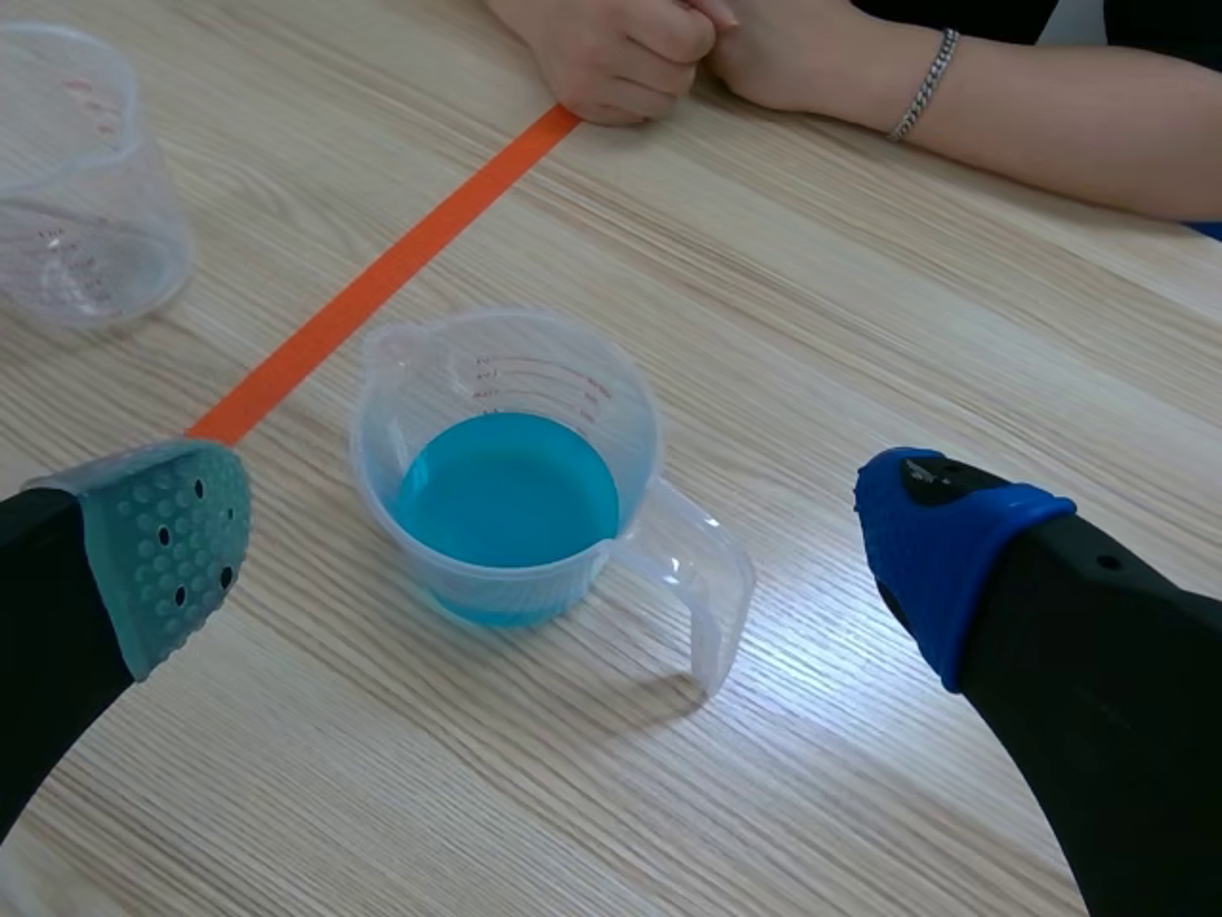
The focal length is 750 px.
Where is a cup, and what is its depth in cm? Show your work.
Position in the image: (96, 237)
Edge pixels: (96, 39), (96, 325)
Span in pixels = 325 − 39 = 286 px
True span ≈ 10.9 cm
Distance from the camera = focal length × true span / span in pixels = 750 × 10.9 / 286 = 28.6 cm
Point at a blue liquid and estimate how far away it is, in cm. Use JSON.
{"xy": [506, 491], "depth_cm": 28.9}
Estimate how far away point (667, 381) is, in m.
0.347
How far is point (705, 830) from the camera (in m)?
0.258
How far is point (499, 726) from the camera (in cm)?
26.5
